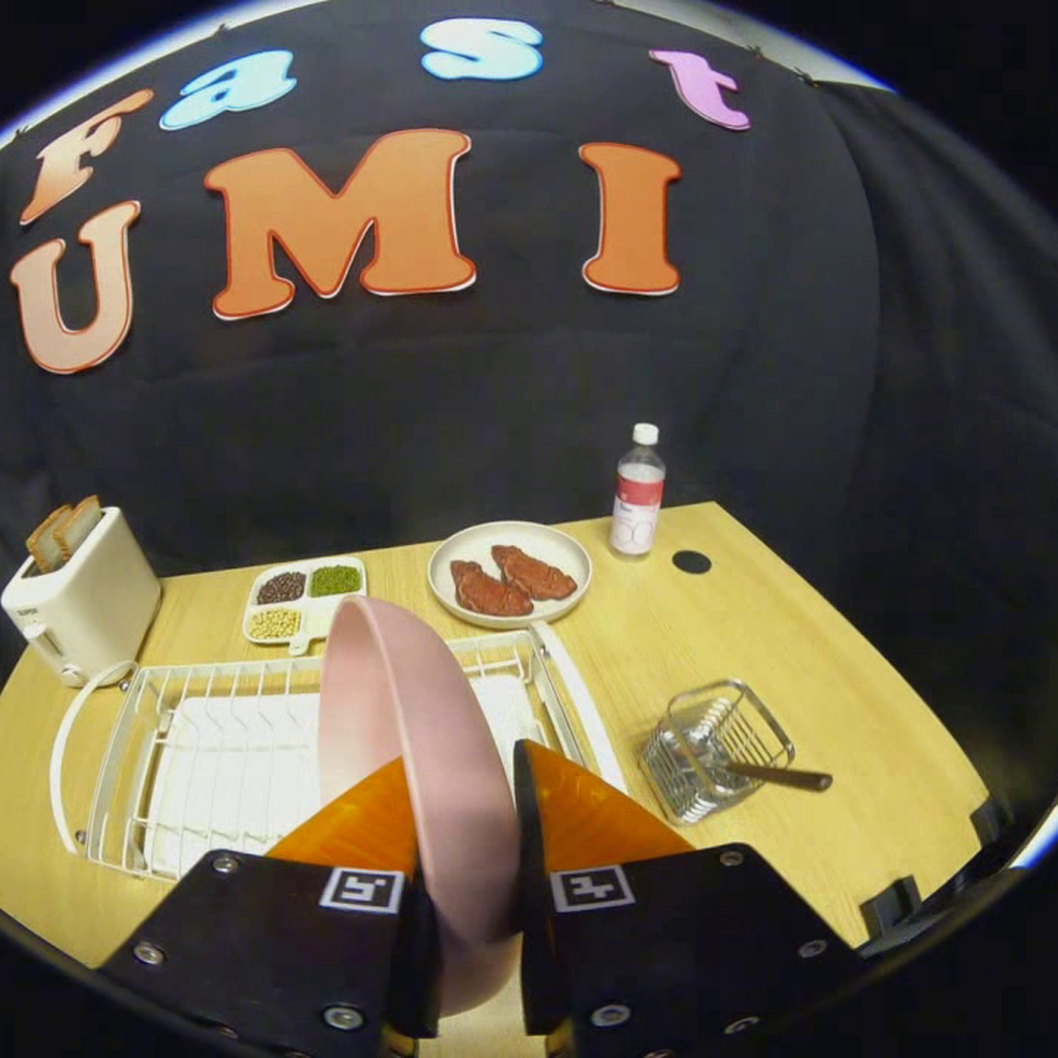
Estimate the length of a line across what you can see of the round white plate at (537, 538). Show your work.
Real size ≈ 19.0 cm
Opposite edges: (428, 576), (591, 576)
Apparent size = 591 - 428 = 163 px
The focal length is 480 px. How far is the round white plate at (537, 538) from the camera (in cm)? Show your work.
Depth = focal length * real size / apparent size = 480 * 19.0 / 163 = 56.0 cm
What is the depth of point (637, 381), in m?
0.63
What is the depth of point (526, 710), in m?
0.38
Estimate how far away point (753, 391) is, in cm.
64.5
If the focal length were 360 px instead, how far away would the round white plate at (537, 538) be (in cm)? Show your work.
Depth = focal length * real size / apparent size = 360 * 19.0 / 163 = 42.0 cm
